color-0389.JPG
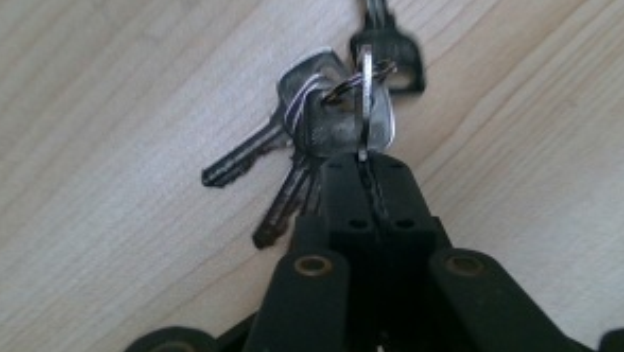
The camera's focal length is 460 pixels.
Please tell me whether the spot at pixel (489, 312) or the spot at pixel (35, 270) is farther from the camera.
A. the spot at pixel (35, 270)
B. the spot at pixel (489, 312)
A
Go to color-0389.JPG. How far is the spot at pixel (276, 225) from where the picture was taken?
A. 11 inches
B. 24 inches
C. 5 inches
C
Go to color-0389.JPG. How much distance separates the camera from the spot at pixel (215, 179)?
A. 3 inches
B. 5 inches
B
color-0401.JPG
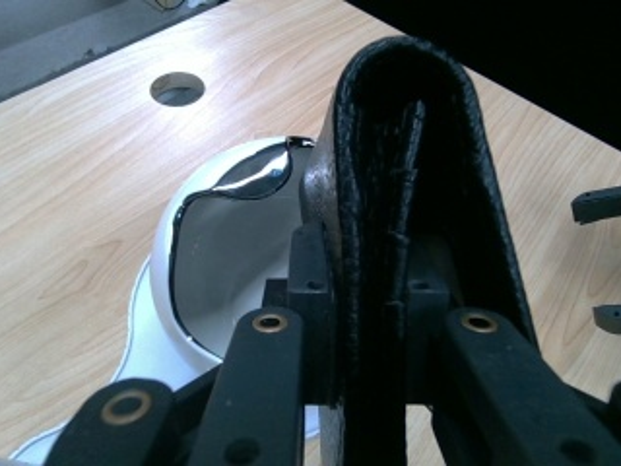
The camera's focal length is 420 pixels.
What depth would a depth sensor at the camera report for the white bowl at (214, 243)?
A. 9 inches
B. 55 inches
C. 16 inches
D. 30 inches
A
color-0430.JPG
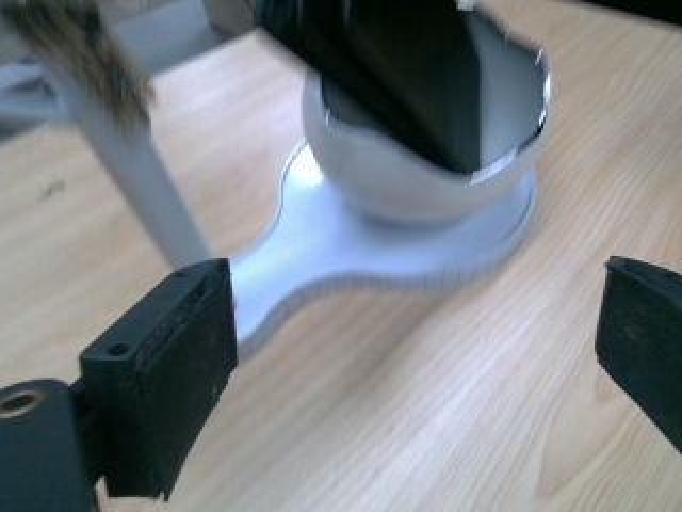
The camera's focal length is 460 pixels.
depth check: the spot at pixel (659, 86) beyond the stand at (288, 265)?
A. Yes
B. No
A
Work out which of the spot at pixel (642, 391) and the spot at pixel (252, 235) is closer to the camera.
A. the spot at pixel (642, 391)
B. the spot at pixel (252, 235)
A
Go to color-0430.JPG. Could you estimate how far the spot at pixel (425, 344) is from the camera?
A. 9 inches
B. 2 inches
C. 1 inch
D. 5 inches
A
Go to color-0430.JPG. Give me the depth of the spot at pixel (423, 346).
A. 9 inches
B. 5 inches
A
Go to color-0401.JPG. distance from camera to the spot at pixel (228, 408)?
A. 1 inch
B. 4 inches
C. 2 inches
C
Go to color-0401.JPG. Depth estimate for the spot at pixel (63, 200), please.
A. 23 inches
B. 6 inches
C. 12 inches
C
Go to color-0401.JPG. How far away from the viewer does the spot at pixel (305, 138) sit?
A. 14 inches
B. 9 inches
B
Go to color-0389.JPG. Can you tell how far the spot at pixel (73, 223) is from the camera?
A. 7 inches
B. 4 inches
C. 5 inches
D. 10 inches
C
